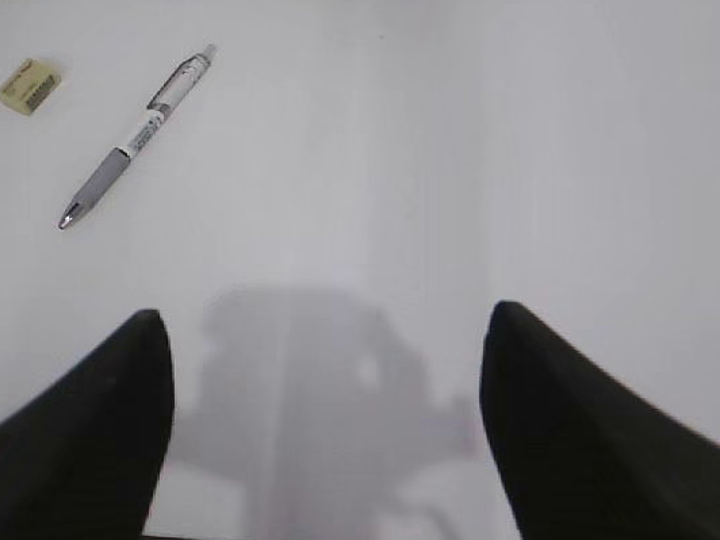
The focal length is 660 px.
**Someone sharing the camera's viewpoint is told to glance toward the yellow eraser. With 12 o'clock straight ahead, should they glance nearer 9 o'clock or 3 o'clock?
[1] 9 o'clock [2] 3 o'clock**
1

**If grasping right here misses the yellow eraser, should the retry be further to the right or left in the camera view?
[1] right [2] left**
2

